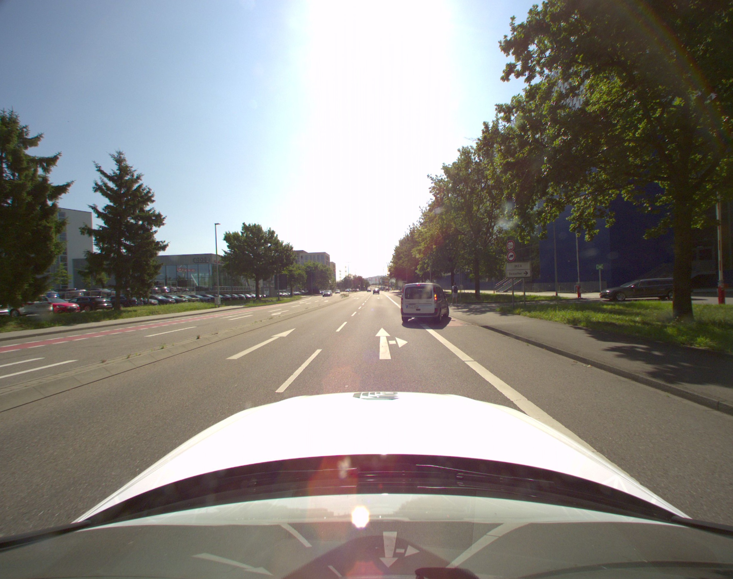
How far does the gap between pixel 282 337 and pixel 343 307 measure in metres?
14.7

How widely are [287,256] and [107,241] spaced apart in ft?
94.7

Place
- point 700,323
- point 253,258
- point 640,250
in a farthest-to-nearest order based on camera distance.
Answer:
point 253,258
point 640,250
point 700,323

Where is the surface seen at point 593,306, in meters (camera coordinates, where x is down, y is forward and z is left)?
(0.96, 14.64, -11.82)

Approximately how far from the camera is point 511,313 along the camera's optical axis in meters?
13.8

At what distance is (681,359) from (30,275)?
1059 inches

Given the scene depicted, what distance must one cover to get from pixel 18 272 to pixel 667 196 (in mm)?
30356

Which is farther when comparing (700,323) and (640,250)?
(640,250)

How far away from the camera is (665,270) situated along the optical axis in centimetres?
2832

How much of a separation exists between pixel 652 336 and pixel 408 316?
746cm

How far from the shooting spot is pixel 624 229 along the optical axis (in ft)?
93.3

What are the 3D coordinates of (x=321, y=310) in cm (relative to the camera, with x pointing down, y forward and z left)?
(167, 2036, 375)

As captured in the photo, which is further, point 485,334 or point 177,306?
point 177,306

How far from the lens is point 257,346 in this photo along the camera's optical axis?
757 centimetres

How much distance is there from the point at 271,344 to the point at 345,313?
389 inches

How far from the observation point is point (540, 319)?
35.8ft

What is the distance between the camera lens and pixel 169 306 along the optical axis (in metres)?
28.1

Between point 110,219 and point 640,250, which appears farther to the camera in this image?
point 640,250

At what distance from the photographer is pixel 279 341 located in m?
8.13

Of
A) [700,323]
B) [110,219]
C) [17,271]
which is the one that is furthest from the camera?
[110,219]

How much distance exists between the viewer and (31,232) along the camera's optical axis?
1540 cm

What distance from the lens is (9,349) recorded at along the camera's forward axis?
30.6ft

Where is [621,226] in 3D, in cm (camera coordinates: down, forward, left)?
(-632, 2844, -2593)
